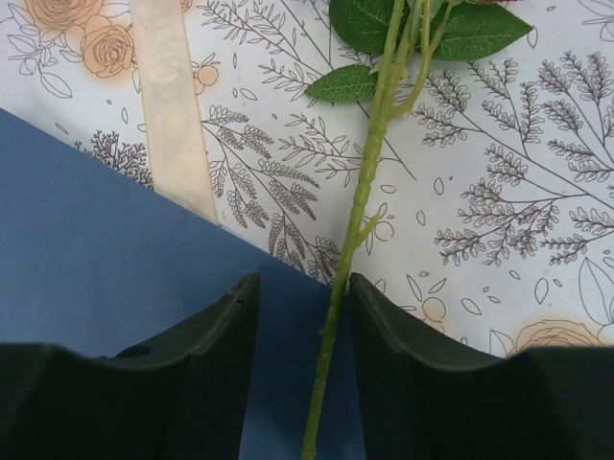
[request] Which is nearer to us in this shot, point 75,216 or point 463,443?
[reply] point 463,443
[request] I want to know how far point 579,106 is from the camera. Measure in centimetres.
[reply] 15.3 centimetres
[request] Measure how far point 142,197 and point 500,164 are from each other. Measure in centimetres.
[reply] 15.0 centimetres
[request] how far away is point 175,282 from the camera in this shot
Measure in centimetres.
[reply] 15.7 centimetres
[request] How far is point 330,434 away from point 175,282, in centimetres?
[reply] 8.7 centimetres
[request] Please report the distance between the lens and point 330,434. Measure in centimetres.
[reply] 14.6 centimetres
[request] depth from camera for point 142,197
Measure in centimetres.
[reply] 16.0 centimetres
